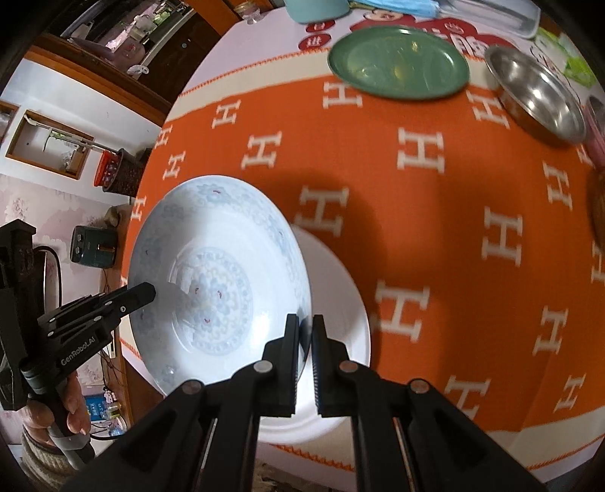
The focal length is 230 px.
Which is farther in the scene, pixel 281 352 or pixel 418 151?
pixel 418 151

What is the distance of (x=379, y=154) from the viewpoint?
0.192m

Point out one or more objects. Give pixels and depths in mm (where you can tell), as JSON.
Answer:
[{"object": "cloth lettering", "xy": [419, 151], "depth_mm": 178}, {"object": "clear container", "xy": [492, 11]}]

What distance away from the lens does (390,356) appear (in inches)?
6.76

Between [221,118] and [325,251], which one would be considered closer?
[325,251]

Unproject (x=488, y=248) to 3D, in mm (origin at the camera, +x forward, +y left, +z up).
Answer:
(149, -156, 11)

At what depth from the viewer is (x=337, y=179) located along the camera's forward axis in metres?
0.205

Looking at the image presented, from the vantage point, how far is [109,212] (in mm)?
1032

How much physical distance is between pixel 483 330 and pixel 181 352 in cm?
25.3

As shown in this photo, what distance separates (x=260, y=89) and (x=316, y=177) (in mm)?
185

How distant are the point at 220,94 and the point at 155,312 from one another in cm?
34.3

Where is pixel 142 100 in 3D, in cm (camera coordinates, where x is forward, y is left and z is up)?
(68.8, 75.4, 75.2)

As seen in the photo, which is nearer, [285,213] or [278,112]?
[285,213]

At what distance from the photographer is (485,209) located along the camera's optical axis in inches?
5.99

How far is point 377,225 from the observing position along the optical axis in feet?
0.617

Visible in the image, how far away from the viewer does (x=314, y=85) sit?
22.8 centimetres

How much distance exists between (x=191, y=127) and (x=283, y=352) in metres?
0.380

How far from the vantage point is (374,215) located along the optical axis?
18.9 centimetres
